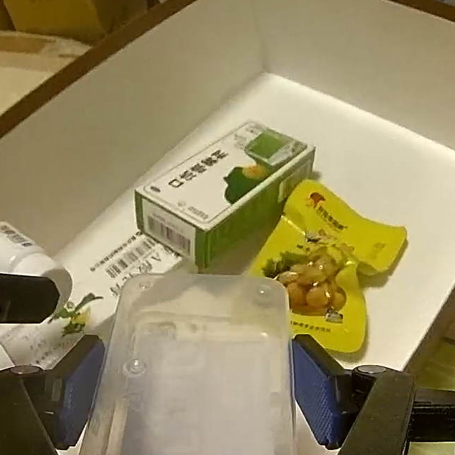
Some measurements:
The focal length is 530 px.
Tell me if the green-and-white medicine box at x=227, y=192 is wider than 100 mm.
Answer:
nope
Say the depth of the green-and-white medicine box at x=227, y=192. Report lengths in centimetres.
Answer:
29.1
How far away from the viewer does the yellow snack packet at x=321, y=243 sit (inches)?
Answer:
11.5
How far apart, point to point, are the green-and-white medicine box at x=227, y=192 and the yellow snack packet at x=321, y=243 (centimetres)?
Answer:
6.1
